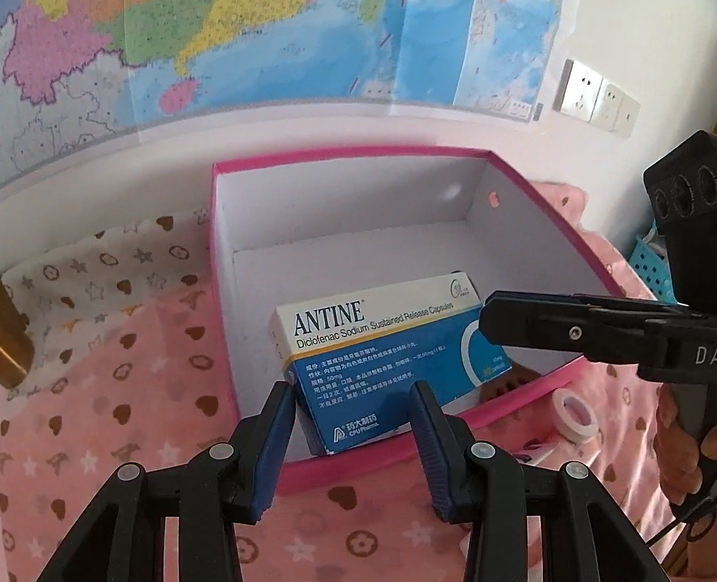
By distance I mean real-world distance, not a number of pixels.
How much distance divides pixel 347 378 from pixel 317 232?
0.797 feet

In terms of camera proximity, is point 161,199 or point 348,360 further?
point 161,199

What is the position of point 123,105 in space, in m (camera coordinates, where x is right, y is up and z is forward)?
(-0.202, 0.165, 0.193)

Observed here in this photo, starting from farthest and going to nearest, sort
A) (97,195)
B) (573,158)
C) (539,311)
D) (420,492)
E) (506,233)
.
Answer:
1. (573,158)
2. (506,233)
3. (97,195)
4. (420,492)
5. (539,311)

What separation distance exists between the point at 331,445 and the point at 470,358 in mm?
75

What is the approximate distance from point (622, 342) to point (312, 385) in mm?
112

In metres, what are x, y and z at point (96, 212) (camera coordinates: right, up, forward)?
(-0.269, 0.085, 0.248)

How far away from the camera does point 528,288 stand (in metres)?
0.314

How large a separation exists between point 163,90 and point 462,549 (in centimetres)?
42.3

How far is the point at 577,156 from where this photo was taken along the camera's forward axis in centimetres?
41.6

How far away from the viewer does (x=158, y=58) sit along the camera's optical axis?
0.178 m

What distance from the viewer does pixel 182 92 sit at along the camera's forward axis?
0.691 feet

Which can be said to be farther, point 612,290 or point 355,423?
point 612,290

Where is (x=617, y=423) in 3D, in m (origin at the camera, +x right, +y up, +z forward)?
(0.266, -0.130, 0.232)

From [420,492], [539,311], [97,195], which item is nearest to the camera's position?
[539,311]

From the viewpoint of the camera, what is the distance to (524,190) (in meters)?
0.294

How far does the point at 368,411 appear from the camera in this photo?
0.115 m

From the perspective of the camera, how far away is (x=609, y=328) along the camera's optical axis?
0.289 feet

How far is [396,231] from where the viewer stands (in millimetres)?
367

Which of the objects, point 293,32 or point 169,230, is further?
point 169,230

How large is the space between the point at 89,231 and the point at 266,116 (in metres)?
0.224

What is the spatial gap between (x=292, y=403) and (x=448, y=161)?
300 millimetres

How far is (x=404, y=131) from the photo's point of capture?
31.7cm
